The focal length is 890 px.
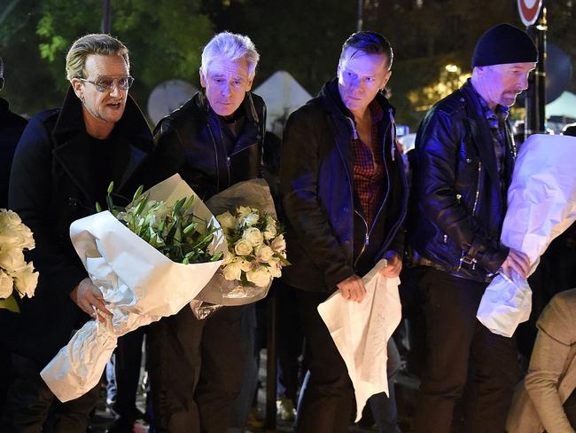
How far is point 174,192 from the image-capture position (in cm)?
418

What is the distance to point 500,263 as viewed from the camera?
4.83 metres

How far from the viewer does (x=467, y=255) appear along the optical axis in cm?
487

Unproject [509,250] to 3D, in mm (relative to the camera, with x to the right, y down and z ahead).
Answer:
(1214, 187, 4867)

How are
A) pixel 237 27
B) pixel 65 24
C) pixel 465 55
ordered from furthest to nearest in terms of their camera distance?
pixel 465 55 → pixel 237 27 → pixel 65 24

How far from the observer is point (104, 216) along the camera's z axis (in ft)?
12.5

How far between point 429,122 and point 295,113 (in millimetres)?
810

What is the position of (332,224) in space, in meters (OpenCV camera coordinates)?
(0.24, 0.04, 4.70)

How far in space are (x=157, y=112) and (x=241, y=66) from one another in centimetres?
568

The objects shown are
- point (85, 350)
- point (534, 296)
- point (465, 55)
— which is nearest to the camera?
point (85, 350)

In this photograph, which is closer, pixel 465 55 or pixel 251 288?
pixel 251 288

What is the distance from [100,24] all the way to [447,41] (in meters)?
13.9

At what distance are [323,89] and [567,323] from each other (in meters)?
1.84

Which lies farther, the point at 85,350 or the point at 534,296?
the point at 534,296

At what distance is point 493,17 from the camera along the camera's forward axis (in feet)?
71.7

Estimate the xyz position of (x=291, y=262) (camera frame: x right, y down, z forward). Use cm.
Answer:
(2, 25, 480)

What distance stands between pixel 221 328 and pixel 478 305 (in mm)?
1462

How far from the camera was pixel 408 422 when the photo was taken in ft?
20.4

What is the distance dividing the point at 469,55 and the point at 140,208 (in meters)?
21.7

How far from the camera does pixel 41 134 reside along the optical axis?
4211 millimetres

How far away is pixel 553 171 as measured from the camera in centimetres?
484

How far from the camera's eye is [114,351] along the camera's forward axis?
5176 millimetres
